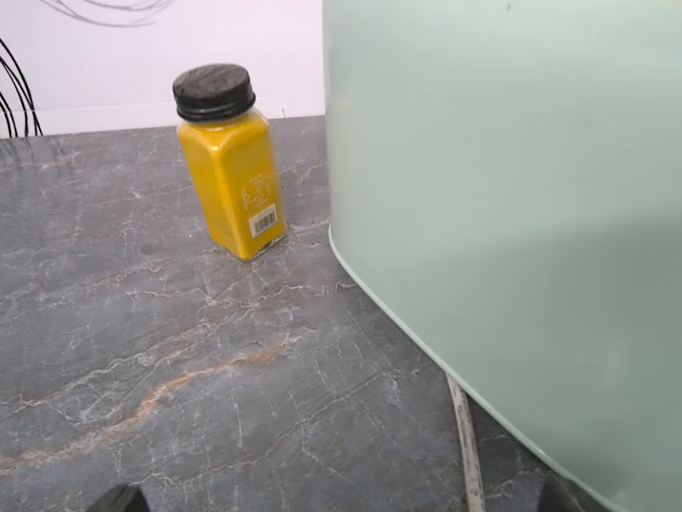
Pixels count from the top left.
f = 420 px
To pick up the yellow spice bottle, how wide is it across?
[A] 2.1 inches
[B] 1.2 inches
[C] 0.4 inches
[D] 0.7 inches
=> A
Straight-line distance, the mint toaster seen at (x=631, y=215) to the yellow spice bottle seen at (x=230, y=175)?
[A] 33.9 inches
[B] 7.8 inches
[C] 16.2 inches
[D] 70.8 inches
=> B
What's the depth to the yellow spice bottle?
[A] 9.5 inches
[B] 4.9 inches
=> A
